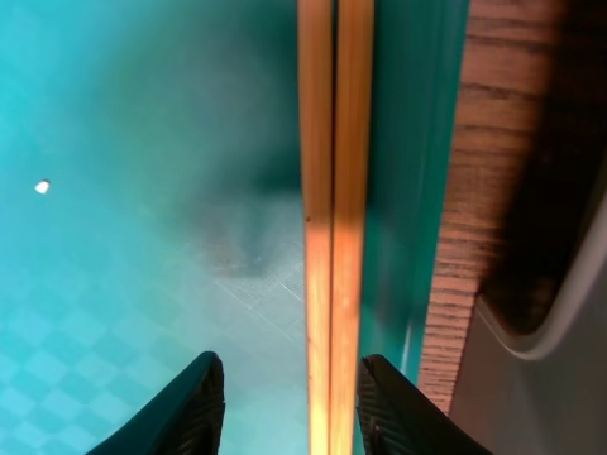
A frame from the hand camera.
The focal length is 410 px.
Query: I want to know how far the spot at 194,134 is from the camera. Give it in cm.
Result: 9.7 cm
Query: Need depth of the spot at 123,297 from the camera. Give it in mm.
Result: 121 mm
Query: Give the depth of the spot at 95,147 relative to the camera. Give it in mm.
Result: 101 mm
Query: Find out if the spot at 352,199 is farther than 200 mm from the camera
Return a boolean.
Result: False
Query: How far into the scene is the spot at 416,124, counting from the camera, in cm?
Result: 8.5 cm
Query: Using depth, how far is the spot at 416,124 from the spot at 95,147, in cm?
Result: 7.7 cm
